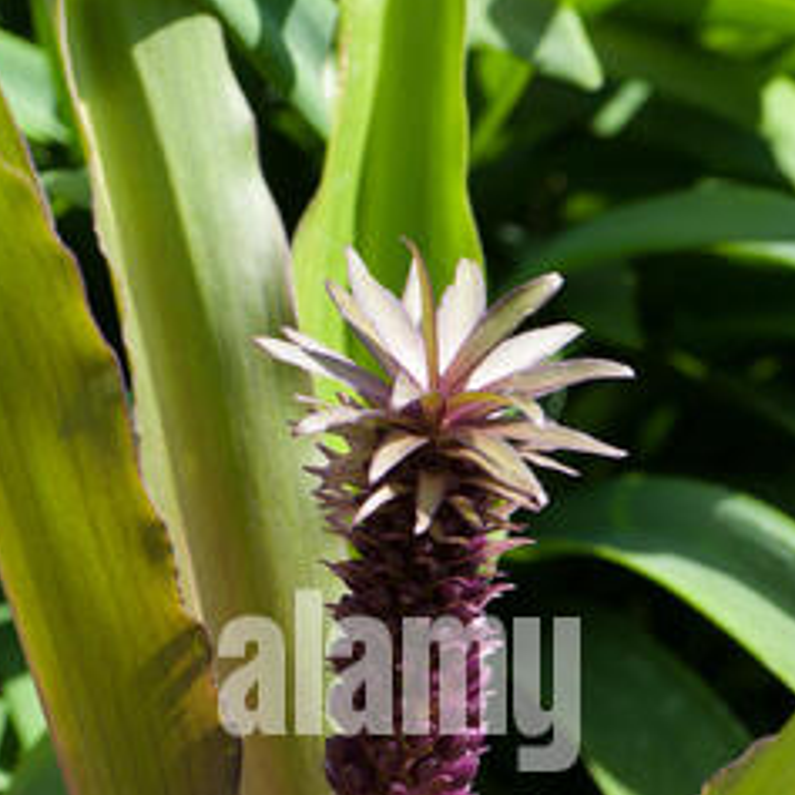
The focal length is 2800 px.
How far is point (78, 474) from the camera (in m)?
0.657
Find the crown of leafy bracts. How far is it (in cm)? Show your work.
Pixel: (444, 397)
Opposite edges: (263, 343), (618, 451)
Size in the image = sqrt((618 - 263)**2 + (451 - 343)**2) = 371 px
True size ~ 8.1 cm
Depth = focal length * true size / size in the image = 2800 * 8.1 / 371 = 61.1 cm
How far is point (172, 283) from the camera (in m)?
0.733
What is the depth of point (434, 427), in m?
0.610
